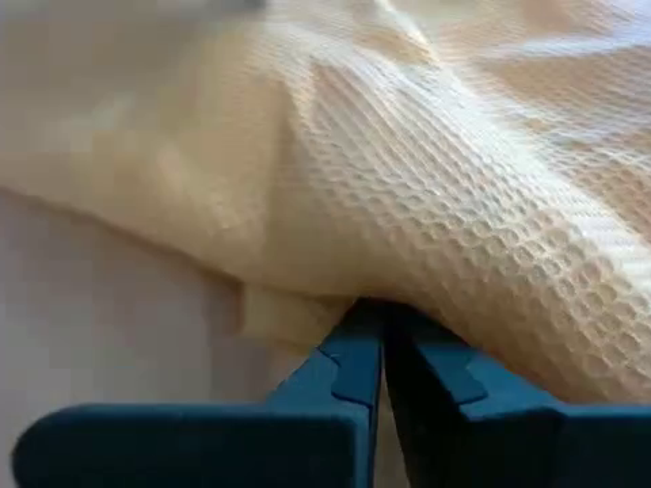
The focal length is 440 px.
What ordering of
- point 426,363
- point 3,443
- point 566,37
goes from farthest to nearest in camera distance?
point 566,37, point 3,443, point 426,363

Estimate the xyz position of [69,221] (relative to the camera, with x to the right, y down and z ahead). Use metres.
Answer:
(-0.080, -0.007, 0.142)

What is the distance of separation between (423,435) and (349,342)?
0.019m

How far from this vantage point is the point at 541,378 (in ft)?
0.261

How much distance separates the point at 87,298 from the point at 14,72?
9.0 cm

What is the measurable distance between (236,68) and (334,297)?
3.05 inches

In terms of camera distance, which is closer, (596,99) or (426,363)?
(426,363)

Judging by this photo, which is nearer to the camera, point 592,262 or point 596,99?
point 592,262

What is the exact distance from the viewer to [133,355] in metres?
0.123

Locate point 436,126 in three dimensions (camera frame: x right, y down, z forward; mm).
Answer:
(28, -29, 109)

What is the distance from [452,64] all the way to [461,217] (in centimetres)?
8.4

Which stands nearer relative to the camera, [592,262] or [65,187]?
[592,262]

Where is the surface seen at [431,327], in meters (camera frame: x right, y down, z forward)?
(0.020, 0.016, 0.083)

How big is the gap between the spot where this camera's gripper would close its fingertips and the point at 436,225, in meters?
0.029

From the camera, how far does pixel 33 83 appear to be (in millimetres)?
157

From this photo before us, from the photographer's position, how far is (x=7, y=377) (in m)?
0.120

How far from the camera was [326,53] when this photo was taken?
0.132 metres

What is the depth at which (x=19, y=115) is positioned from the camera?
15.2 cm

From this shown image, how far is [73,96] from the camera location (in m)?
0.153

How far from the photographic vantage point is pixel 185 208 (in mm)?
123

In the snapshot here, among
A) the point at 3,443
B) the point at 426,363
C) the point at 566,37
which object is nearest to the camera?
the point at 426,363

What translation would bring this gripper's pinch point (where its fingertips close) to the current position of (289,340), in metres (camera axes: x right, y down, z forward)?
(-0.027, 0.008, 0.013)

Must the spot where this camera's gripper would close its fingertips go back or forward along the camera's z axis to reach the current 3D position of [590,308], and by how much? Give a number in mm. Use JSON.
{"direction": "back", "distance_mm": 28}

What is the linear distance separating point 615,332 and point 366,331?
4.6cm

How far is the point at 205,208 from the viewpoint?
121mm

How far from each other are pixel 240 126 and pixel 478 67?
86 mm

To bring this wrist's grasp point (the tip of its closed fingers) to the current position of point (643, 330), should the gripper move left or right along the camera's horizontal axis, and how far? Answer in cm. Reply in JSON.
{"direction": "right", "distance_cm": 4.3}
